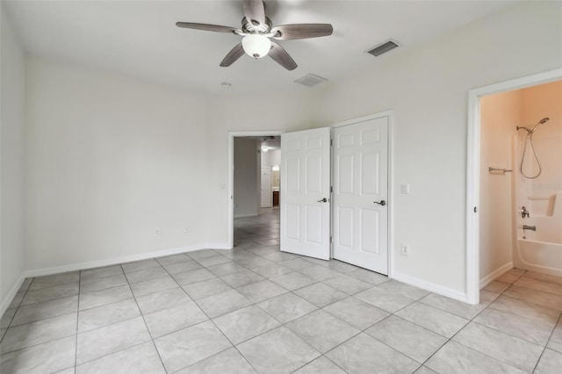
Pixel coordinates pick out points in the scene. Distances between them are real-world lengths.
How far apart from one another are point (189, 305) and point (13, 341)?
125cm

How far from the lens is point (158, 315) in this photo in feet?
7.48

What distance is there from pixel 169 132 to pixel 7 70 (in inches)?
75.6

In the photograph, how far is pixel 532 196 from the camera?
364cm

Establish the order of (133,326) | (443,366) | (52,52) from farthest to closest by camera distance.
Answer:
(52,52)
(133,326)
(443,366)

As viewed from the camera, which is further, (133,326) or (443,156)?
(443,156)

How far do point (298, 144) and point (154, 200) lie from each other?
99.3 inches

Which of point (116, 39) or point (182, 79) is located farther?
point (182, 79)

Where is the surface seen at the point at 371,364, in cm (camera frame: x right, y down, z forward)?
(59, 117, 166)

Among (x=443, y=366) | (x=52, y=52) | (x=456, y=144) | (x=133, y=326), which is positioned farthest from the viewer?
(x=52, y=52)

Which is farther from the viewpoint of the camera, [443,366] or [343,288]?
[343,288]

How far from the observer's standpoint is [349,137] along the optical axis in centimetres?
366

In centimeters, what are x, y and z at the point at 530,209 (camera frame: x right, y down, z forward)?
(364, 33, 365)

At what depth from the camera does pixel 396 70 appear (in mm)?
3100

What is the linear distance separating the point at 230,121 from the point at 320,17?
8.20 ft

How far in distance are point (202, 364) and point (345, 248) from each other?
257 cm

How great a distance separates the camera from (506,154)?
3.41m

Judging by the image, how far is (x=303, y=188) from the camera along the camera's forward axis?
13.6 ft

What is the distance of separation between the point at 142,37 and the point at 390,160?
3.18 metres

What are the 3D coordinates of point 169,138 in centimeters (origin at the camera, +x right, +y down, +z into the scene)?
(-187, -81, 418)

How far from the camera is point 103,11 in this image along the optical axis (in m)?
2.34

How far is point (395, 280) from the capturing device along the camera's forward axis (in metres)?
3.08

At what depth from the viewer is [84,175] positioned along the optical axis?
3.49 meters
